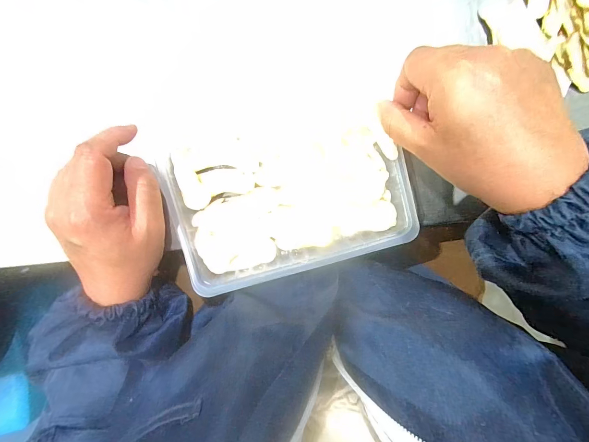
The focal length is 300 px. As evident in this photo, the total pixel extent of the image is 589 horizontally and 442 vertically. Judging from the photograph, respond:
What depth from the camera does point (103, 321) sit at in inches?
9.40

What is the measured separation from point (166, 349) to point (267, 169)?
0.595 feet

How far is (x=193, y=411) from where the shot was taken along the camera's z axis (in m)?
0.172

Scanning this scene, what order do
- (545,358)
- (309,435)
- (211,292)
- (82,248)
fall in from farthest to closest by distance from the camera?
(211,292) > (82,248) > (545,358) > (309,435)

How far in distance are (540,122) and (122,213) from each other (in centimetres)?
27.4

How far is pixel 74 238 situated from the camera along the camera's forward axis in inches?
8.33

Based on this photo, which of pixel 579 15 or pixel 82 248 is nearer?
pixel 82 248

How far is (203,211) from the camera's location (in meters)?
0.268

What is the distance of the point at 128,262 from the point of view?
0.233m

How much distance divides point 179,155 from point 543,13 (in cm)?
35.4

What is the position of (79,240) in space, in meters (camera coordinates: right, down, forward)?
(-0.153, 0.014, 0.212)

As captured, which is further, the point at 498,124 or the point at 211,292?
the point at 211,292

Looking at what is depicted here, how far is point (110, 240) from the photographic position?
0.219 meters

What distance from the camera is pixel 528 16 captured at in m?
0.274

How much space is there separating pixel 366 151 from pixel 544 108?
0.427ft

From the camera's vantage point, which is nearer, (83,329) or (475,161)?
(475,161)

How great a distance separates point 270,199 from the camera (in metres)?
0.272

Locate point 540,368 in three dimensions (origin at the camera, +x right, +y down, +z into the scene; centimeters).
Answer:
(14.7, 8.8, 17.8)

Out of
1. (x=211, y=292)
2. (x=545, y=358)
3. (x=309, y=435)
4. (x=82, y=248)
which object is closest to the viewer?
(x=309, y=435)

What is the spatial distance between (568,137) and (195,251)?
0.881 ft

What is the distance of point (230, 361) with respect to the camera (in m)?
0.192

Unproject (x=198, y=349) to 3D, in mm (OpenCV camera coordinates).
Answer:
(-69, 92, 214)

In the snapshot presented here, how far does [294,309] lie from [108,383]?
16.4 centimetres
